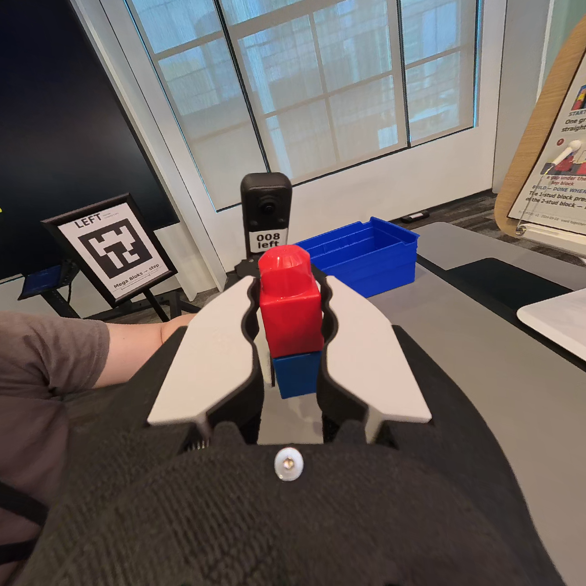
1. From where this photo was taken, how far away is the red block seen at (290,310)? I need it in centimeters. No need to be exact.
12 centimeters
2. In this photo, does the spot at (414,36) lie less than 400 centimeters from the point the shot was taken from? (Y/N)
Y
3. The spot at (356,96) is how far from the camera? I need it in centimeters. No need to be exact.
247 centimeters
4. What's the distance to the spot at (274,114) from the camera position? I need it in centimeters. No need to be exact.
247 centimeters
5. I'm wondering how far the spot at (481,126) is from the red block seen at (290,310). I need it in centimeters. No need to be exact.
366 centimeters
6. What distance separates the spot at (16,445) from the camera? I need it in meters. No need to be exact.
0.28 meters
